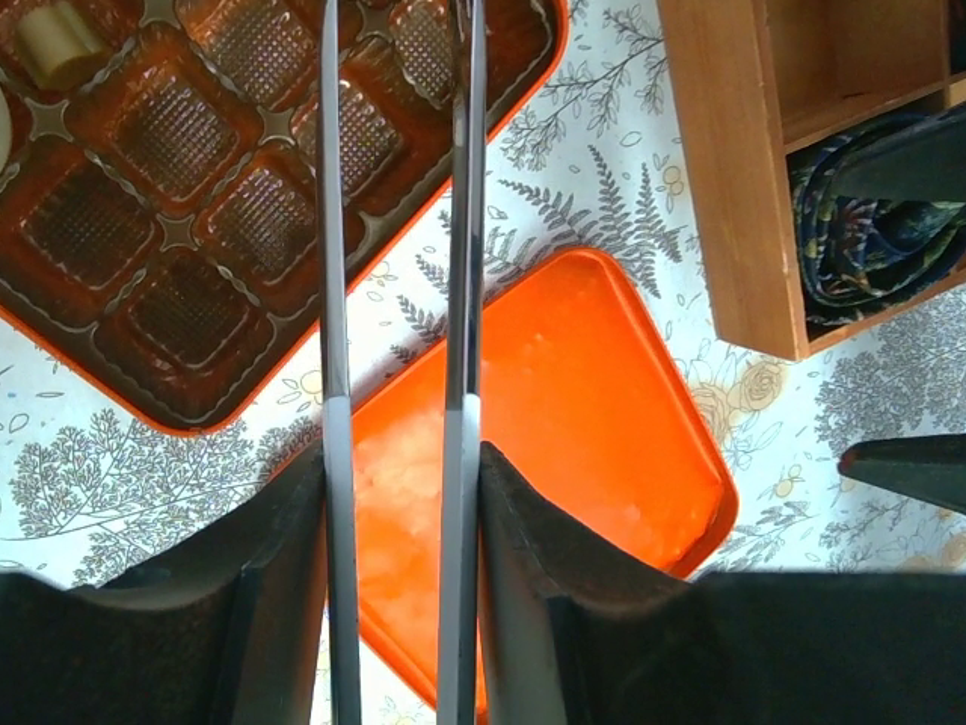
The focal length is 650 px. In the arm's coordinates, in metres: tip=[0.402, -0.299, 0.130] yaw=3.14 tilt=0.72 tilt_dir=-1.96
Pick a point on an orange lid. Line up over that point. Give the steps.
Orange lid: pixel (590, 419)
Spot straight below the gripper: (314, 355)
Gap right in the image ≈ 0.128 m
Gap up in the image ≈ -0.037 m
Image right, in the arm's axes = (cos(yaw), sin(yaw)) = (cos(3.14), sin(3.14)) = (-1.000, 0.002)
Image up, in the arm's axes = (-sin(yaw), cos(yaw)) = (-0.002, -1.000)
Move = gap right · image right + gap up · image up = 0.128 · (-1.000, 0.002) + (-0.037) · (-0.002, -1.000) = (-0.128, 0.037) m
New position = tip + move = (0.402, -0.299) + (-0.128, 0.037) = (0.274, -0.262) m
Distance to move = √((-0.128)² + 0.037²) = 0.133 m
Lined up before the move (within 0.02 m)? 0.133 ≥ 0.02, so no
